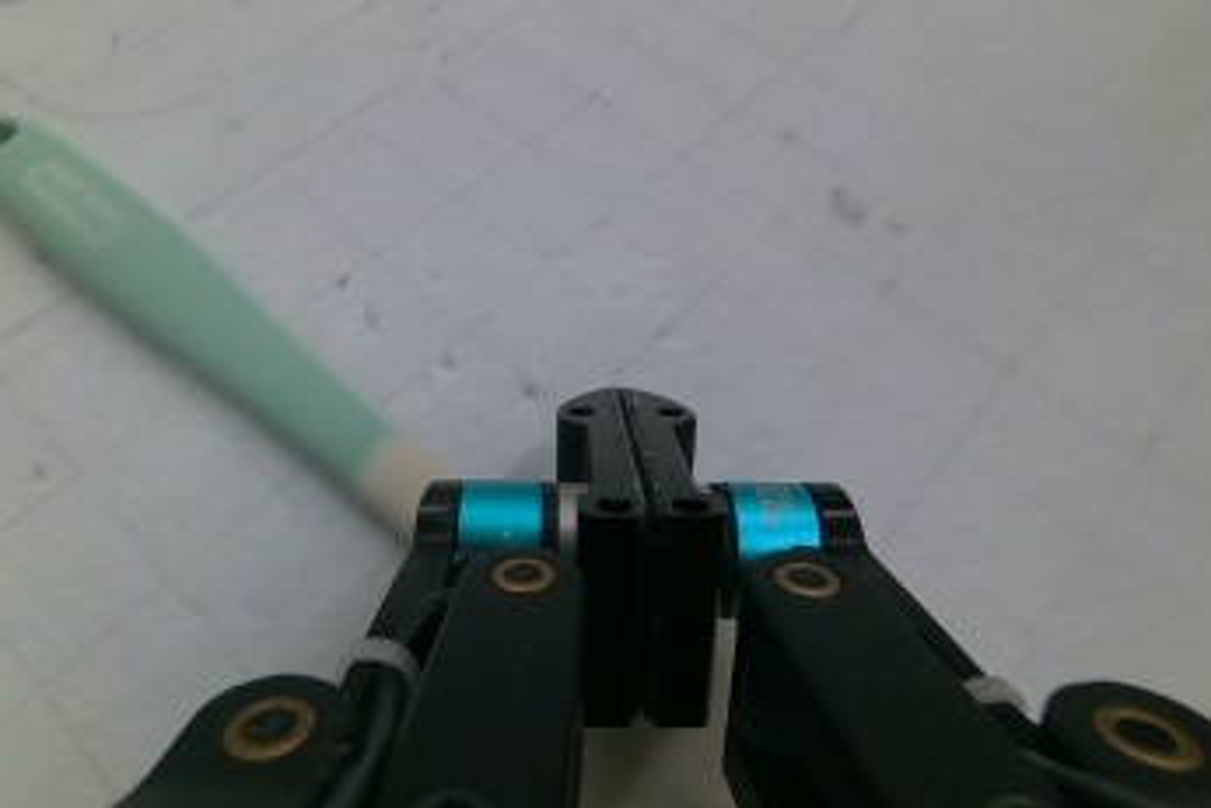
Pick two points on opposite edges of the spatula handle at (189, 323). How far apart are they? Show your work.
True span ≈ 1.6 cm
Edge pixels: (167, 352), (226, 278)
Span in the image = √((226 − 167)² + (352 − 278)²) = 95 px
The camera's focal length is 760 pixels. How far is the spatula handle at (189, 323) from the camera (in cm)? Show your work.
Distance = focal length × true span / span in the image = 760 × 1.6 / 95 = 12.8 cm
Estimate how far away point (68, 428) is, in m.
0.12
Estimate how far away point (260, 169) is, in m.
0.14
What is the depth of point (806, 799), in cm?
6.4
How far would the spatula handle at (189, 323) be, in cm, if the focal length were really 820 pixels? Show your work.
Distance = focal length × true span / span in the image = 820 × 1.6 / 95 = 13.8 cm
